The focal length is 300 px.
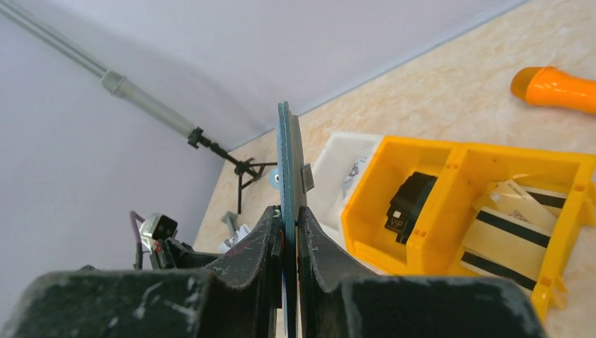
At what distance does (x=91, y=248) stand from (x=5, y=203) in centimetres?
19.5

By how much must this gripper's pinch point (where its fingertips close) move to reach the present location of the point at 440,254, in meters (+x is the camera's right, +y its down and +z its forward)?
(0.167, 0.075, 0.198)

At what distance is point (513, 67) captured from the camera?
45.9cm

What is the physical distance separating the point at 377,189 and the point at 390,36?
1.202 feet

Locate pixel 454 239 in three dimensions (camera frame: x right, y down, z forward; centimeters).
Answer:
(18.5, 8.1, 35.9)

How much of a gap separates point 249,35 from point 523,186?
0.611 metres

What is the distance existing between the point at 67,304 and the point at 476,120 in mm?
524

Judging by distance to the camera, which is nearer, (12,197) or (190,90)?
(12,197)

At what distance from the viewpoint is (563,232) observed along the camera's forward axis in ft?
0.835

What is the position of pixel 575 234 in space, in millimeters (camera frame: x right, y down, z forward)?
(275, 62, 298)

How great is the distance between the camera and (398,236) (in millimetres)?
438

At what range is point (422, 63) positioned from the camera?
0.609 m

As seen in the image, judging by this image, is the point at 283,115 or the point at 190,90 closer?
the point at 283,115

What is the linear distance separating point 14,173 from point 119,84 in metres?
0.347

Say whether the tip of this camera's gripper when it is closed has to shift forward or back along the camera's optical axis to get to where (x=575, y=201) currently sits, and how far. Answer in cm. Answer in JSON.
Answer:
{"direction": "forward", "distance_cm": 11.0}

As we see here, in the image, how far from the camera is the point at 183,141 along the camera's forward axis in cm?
101.2

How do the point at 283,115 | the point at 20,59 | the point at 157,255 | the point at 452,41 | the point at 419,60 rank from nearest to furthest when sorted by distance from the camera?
the point at 283,115
the point at 157,255
the point at 452,41
the point at 419,60
the point at 20,59

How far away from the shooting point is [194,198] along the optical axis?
0.985 metres

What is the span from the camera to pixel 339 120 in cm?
70.6

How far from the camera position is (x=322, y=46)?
68.6 centimetres

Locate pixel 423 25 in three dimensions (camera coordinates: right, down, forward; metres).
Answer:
(0.251, -0.290, 0.603)

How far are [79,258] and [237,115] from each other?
0.558 meters

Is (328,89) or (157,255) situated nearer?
(157,255)

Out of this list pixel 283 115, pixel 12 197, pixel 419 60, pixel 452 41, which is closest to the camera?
pixel 283 115

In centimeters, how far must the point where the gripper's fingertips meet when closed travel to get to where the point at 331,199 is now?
42.6

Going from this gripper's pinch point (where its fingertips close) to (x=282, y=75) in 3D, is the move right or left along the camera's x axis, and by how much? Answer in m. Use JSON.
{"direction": "left", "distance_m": 0.035}

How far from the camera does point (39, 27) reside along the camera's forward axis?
0.765 meters
